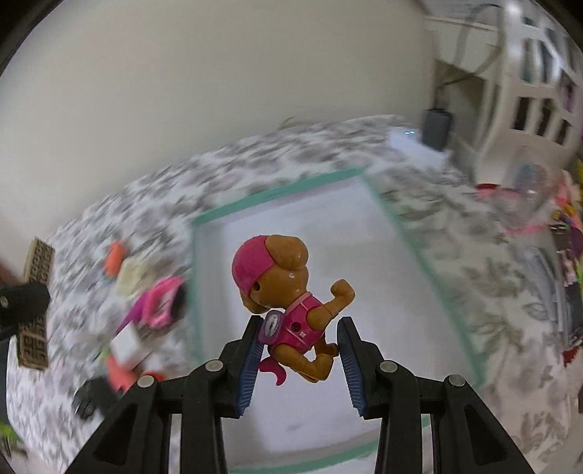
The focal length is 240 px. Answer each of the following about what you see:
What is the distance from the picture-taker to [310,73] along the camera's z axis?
41.5 cm

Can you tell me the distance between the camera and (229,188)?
1.223 feet

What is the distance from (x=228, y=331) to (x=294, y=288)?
151 mm

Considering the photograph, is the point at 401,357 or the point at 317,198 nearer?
the point at 401,357

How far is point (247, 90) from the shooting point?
1.406ft

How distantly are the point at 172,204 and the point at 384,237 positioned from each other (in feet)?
1.16

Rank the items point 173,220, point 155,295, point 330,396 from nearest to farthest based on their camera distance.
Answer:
point 330,396
point 155,295
point 173,220

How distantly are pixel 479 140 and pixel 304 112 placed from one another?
0.38 metres

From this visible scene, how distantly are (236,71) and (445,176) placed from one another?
444 mm

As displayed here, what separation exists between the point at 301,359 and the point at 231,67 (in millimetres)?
520

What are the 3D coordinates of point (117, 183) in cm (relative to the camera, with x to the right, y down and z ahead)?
(-48.5, -16.3, 51.3)

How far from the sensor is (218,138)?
498 mm

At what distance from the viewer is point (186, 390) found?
0.187ft

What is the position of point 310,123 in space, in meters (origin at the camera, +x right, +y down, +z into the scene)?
(0.040, -0.263, 0.495)

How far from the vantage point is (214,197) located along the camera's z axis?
36.6 centimetres

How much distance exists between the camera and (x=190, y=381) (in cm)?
6.1

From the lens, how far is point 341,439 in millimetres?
139

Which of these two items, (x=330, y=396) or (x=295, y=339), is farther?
(x=330, y=396)

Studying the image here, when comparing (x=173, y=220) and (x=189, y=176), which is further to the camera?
(x=189, y=176)

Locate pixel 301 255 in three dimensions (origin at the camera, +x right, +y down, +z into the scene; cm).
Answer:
(0.5, 0.9, 10.9)

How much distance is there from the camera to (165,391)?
60 millimetres

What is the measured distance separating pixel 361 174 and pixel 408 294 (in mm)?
168

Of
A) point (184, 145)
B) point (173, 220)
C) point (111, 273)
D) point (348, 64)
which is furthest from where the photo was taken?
point (184, 145)
